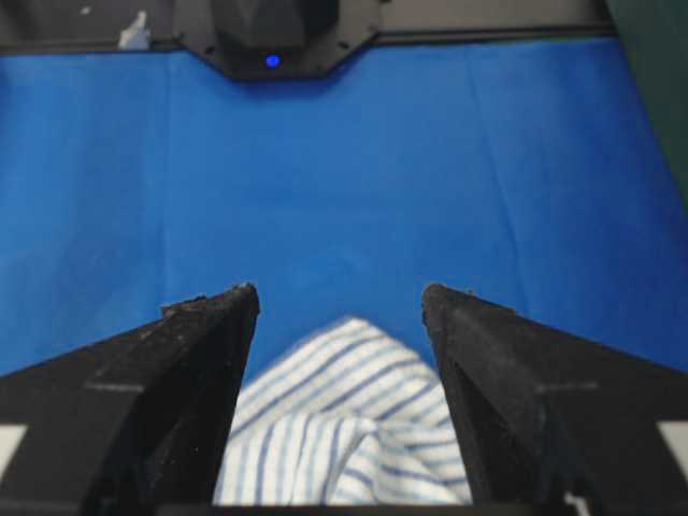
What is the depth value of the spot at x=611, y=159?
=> 501 millimetres
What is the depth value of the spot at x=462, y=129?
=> 506 millimetres
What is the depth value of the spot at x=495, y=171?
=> 492 millimetres
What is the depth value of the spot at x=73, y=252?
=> 460 millimetres
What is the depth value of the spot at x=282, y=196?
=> 473 millimetres
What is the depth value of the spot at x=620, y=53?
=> 541 millimetres
